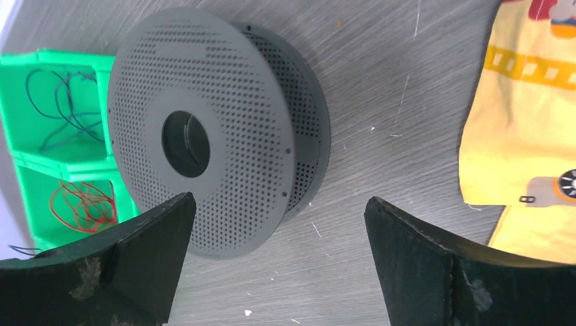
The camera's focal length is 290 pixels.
If the gripper closed right now aiming at the black perforated two-flanged spool, on which side of the black perforated two-flanged spool, from the camera's view, would the gripper close, left or right?
[1] left
[2] right
[2]
Hit the yellow cloth at [519, 137] sideways toward the nearest side edge of the frame. Which way is that, left or right?
[1] right
[2] left
[1]
Scanning the camera image from right to left, does the black perforated two-flanged spool show up later than the gripper?
[1] yes
[2] no
[1]
